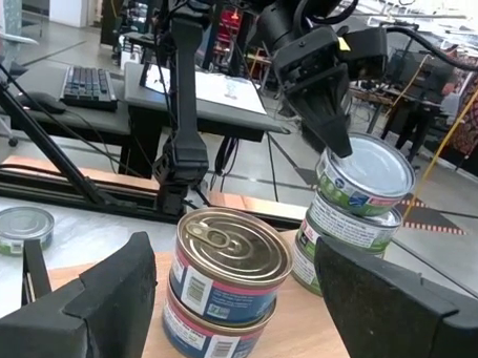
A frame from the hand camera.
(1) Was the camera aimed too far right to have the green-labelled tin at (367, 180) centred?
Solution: no
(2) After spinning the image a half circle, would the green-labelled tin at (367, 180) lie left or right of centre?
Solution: left
